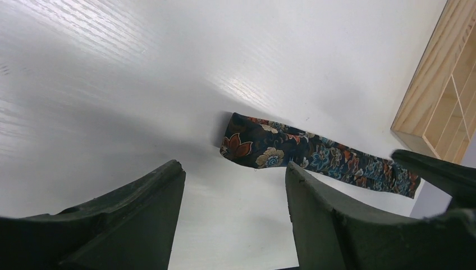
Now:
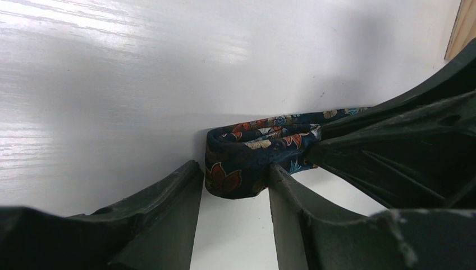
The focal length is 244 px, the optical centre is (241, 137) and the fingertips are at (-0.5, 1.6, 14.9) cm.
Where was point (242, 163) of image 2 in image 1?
[254, 137]
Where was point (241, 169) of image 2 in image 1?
[252, 141]
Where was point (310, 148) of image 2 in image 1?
[303, 152]
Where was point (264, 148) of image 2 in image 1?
[272, 133]
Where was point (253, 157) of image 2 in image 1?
[263, 136]
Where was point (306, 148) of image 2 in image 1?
[300, 149]
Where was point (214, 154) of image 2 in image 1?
[235, 126]
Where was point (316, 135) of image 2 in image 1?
[308, 142]
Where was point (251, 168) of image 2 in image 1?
[260, 144]
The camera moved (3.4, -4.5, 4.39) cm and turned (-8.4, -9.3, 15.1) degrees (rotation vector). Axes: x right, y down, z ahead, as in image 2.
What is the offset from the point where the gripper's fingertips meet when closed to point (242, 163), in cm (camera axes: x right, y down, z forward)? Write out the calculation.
Match in image 1: (254, 137)
Lens distortion: small
Without the rotation = (254, 137) rotated by (8.4, 9.3, -15.1) degrees = (289, 92)
Disparity in y = 92 - 163 = -71 px
Pixels from centre = 92 - 137 = -45 px
Depth = (focal length * move down - pixels from centre * move ahead) / disparity = (244 * (-4.5) - (-45) * 4.39) / (-71) = (-1098 - (-197.55)) / (-71) = -900.45 / (-71) = 12.7 cm
Right of the camera = (x - centre x) * depth / focal length = (242 - 241) * 12.7 / 244 = 0.1 cm
Down from the camera = (y - centre y) * depth / focal length = (163 - 137) * 12.7 / 244 = 1.4 cm
Offset = (right, down, depth) - fingertips = (0.1, 1.4, 12.7) - (-0.5, 1.6, 14.9) = (0.6, -0.2, -2.2) cm
Between the fingers? no
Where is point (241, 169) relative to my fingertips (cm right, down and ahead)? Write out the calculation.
Match in image 1: (252, 141)
Lens distortion: small
Without the rotation = (252, 141) rotated by (8.4, 9.3, -15.1) degrees = (288, 97)
Disparity in y = 97 - 169 = -72 px
Pixels from centre = 97 - 137 = -40 px
Depth = (focal length * move down - pixels from centre * move ahead) / disparity = (244 * (-4.5) - (-40) * 4.39) / (-72) = (-1098 - (-175.6)) / (-72) = -922.4 / (-72) = 12.8 cm
Right of the camera = (x - centre x) * depth / focal length = (241 - 241) * 12.8 / 244 = 0.0 cm
Down from the camera = (y - centre y) * depth / focal length = (169 - 137) * 12.8 / 244 = 1.7 cm
Offset = (right, down, depth) - fingertips = (0.0, 1.7, 12.8) - (-0.5, 1.6, 14.9) = (0.5, 0.1, -2.1) cm
Between the fingers? maybe
